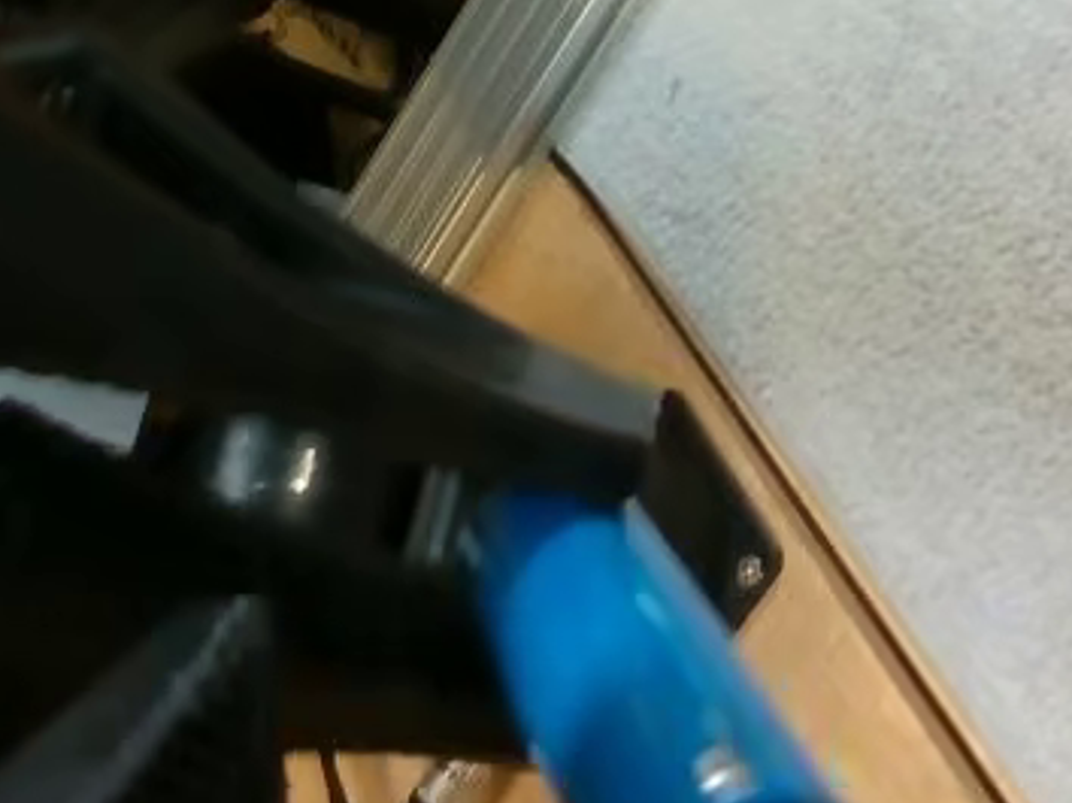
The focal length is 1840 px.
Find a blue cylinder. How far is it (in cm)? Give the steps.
Pixel: (685, 786)
Edges: (552, 777), (733, 657)
Size in the image = sqrt((733 - 552)^2 + (777 - 657)^2) = 217 px
True size ≈ 1.6 cm
Distance from the camera = focal length * true size / size in the image = 1840 * 1.6 / 217 = 13.6 cm
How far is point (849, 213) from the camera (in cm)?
51.7
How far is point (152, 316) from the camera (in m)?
0.155
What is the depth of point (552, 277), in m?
0.639
